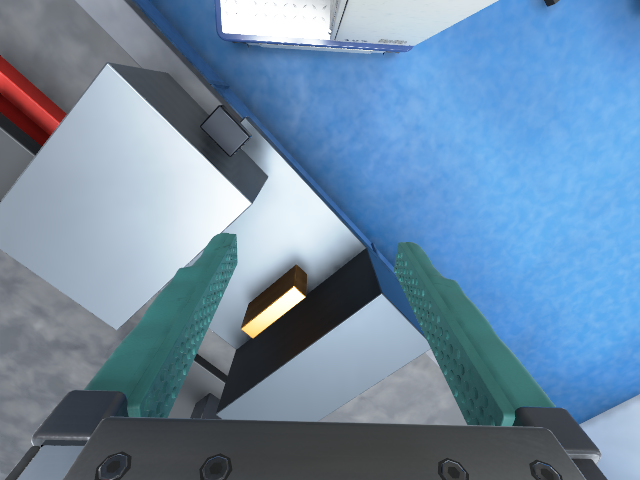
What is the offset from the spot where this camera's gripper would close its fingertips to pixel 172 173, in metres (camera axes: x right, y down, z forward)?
(-0.132, -0.067, 0.129)

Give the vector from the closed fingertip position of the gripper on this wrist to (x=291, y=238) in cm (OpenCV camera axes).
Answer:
(-3.8, -0.9, 28.3)

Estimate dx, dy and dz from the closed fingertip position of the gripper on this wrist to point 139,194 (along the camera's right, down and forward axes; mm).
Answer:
(-166, -49, 136)

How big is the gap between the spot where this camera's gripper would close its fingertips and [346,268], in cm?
29.0

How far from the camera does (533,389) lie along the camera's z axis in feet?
0.27

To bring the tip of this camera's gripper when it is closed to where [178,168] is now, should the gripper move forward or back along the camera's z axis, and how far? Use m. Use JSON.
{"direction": "forward", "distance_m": 0.127}

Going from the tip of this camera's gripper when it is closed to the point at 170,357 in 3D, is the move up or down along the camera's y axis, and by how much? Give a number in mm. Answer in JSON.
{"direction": "down", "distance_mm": 25}

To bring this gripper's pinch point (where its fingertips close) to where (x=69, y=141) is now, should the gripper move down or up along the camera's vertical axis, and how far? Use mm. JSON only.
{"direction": "up", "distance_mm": 92}

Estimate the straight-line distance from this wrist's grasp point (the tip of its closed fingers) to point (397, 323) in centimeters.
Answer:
23.3

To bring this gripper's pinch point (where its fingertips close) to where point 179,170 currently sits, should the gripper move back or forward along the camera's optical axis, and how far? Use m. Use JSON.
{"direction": "forward", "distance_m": 0.128}

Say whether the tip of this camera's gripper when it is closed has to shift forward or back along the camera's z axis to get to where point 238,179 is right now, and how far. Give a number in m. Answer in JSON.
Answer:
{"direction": "forward", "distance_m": 0.153}

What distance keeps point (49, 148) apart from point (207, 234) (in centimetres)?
15.1

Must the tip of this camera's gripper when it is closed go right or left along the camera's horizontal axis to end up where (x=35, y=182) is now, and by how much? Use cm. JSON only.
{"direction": "left", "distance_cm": 25.8}

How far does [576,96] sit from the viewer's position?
3.937 feet

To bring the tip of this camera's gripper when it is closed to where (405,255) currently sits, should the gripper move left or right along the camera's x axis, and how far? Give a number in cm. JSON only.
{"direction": "right", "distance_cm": 4.1}

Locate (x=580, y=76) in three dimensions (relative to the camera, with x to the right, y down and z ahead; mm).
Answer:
(933, -585, 1174)

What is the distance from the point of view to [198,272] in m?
0.12

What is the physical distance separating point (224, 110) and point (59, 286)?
25.1 centimetres

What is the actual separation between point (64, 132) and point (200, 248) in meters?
0.15

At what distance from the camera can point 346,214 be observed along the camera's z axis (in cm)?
136.9
